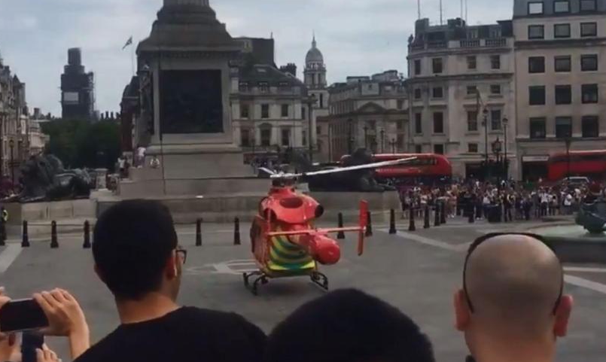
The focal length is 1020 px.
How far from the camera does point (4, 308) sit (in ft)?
13.8

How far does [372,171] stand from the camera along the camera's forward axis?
4757 centimetres

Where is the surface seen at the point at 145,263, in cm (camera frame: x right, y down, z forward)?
(-63, 33, 411)

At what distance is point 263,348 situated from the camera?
399cm

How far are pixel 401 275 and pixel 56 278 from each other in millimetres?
7351

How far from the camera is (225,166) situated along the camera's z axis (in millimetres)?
40907

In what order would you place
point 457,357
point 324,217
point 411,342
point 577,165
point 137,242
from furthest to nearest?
point 577,165 → point 324,217 → point 457,357 → point 137,242 → point 411,342

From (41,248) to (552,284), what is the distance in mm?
27646

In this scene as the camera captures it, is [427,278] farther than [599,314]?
Yes

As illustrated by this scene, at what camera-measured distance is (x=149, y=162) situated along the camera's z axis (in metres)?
40.7

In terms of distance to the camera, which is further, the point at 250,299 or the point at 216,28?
the point at 216,28

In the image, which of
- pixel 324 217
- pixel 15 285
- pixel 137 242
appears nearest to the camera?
pixel 137 242

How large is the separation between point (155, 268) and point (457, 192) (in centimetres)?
4667

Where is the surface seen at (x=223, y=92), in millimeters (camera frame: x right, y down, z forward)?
(-3166, -3524, 40635)

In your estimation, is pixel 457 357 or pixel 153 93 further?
pixel 153 93

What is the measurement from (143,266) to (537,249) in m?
1.58

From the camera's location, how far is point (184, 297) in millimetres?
18392

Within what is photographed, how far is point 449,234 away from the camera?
107 ft

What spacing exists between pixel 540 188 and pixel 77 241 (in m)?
28.4

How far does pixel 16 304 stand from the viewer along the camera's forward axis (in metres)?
4.22

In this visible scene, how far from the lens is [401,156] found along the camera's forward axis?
70901 mm

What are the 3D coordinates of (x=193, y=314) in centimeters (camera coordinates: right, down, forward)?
(-43, 52, 396)

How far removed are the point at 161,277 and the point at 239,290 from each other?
15281 millimetres
